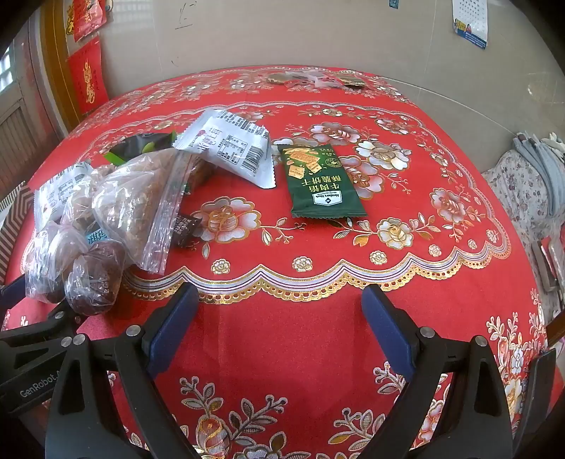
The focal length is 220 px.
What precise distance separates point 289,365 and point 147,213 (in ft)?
0.382

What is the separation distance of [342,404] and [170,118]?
0.365 meters

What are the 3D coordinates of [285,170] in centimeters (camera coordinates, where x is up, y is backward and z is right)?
(4.8, -16.8, 0.4)

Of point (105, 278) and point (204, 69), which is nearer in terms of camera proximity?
point (105, 278)

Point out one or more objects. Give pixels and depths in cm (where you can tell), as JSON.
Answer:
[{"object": "green cracker packet", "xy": [318, 180], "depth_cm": 15.7}, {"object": "small dark packet", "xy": [184, 230], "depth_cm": 13.5}, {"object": "zip bag", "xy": [138, 201], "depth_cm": 10.8}, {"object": "floral-cushioned seat", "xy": [523, 184]}]

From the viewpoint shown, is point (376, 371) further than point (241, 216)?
No

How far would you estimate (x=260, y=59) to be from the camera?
44.8 centimetres

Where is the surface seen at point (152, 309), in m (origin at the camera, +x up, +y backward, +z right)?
(-0.047, -0.110, -0.077)

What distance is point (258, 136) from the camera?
169 mm

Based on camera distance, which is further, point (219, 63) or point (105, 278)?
point (219, 63)

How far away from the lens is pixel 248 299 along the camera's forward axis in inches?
4.58

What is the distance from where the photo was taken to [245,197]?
161 mm

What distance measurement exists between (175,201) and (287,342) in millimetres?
108

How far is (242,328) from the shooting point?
0.349ft

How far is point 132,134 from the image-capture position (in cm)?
24.1

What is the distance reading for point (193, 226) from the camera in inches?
5.50

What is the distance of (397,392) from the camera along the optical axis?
0.081m

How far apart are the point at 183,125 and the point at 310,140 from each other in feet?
0.547
